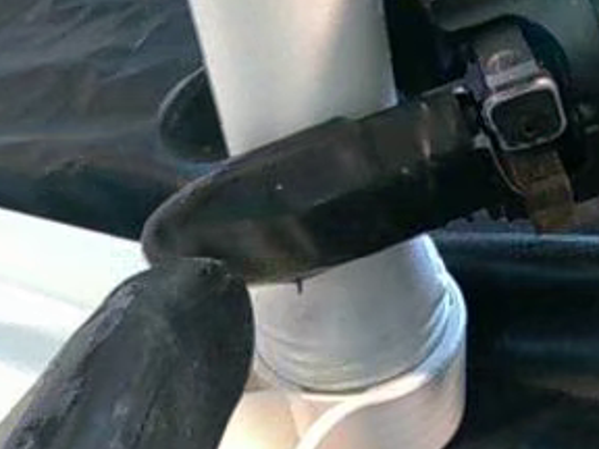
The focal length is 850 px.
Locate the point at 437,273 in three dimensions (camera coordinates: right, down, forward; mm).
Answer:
(35, 12, 210)

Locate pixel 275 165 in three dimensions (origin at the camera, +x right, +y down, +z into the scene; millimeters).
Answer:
(-4, -11, 154)

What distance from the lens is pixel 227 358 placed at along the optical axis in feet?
0.305

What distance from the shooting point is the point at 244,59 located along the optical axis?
166 millimetres

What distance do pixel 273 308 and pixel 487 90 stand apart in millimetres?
84

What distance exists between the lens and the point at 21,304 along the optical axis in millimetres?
266

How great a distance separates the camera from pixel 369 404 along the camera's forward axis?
0.658 ft

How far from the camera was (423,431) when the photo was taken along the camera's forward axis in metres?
0.210

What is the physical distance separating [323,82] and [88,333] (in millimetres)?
95

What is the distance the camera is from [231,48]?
167 mm

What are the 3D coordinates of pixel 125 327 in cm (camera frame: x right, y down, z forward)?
(-1.6, 0.9, 7.9)

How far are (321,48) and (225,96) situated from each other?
0.080 feet

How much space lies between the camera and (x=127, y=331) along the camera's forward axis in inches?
3.11

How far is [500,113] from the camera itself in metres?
0.134

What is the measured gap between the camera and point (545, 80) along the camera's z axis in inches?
5.22

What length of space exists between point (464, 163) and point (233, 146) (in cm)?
5.6

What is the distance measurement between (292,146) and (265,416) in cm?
8.9
